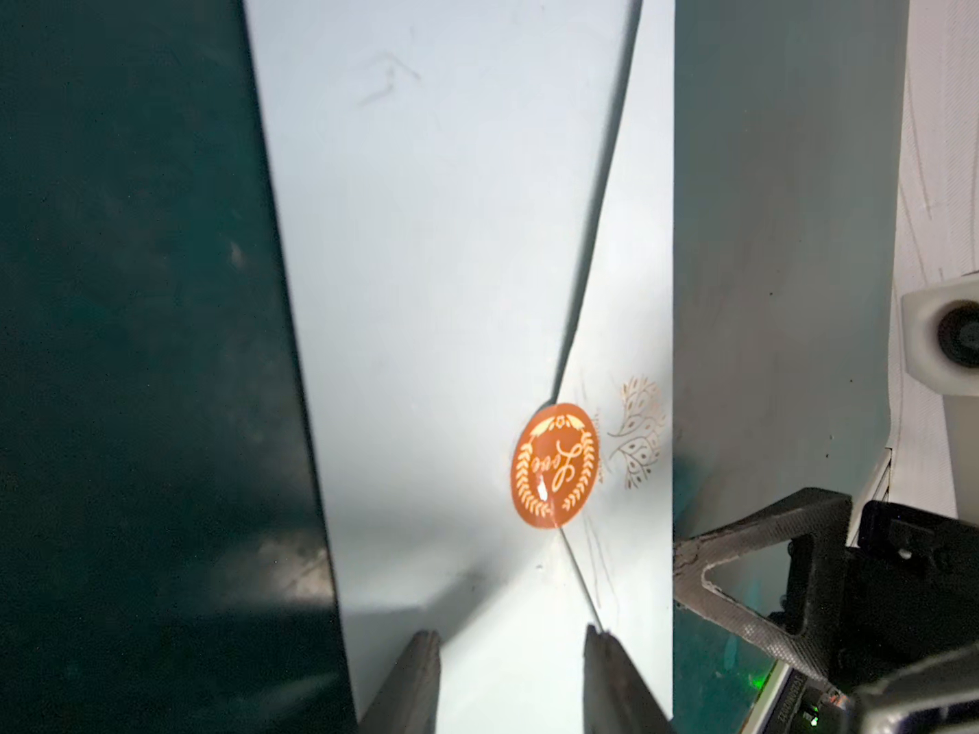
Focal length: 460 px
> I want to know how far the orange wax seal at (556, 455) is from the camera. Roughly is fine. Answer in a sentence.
The depth is 113 millimetres.
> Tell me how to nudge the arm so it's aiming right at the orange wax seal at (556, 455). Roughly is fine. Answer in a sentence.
Shift 10 millimetres right and 25 millimetres up.
